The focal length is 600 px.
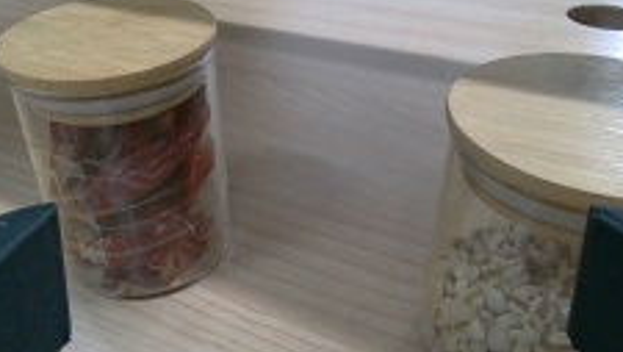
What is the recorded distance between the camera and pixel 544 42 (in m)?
0.39

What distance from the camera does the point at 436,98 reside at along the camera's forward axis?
12.97 inches

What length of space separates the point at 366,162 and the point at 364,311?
0.09 metres

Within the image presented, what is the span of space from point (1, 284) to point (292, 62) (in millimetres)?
310

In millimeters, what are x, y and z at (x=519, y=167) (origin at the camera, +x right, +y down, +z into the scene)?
(42, -2, 126)

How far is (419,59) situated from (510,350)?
244mm

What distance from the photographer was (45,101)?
0.536 ft

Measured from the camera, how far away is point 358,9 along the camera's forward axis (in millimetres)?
444

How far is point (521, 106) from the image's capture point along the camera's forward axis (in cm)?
14.7

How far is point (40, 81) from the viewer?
15.9 centimetres

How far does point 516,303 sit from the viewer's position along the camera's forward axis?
0.482 ft

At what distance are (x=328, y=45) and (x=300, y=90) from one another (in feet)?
0.21

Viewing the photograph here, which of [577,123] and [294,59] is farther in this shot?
[294,59]

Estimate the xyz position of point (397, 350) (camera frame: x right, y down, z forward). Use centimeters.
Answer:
(2.7, 5.5, 18.9)

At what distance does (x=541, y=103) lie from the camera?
0.15 metres

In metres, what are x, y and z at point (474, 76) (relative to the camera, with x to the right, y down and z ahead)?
(0.042, -0.025, 0.159)

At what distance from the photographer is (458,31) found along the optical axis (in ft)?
1.34

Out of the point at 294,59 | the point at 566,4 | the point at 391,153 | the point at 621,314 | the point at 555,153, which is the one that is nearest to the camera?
the point at 621,314

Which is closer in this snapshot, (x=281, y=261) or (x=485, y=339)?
(x=485, y=339)

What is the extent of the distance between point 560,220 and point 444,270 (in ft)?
0.14

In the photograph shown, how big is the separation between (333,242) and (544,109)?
10.5 centimetres

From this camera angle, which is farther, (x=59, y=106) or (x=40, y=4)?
(x=40, y=4)

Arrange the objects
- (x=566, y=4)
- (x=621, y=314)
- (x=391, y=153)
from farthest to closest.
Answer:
(x=566, y=4)
(x=391, y=153)
(x=621, y=314)
